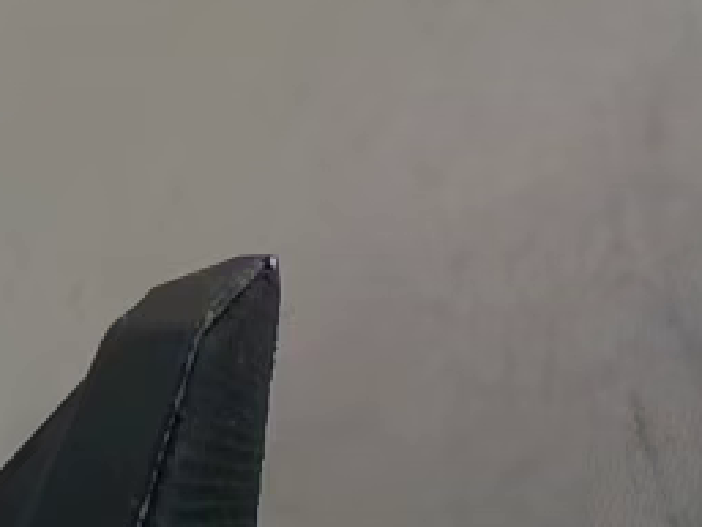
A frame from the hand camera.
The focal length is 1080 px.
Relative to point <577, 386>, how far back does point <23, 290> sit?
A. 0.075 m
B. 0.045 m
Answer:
B. 0.045 m
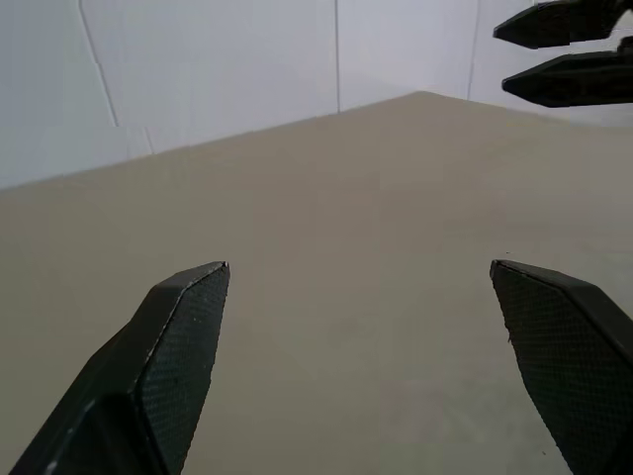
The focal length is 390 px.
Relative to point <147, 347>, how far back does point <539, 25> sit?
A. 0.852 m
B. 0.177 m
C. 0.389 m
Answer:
B. 0.177 m
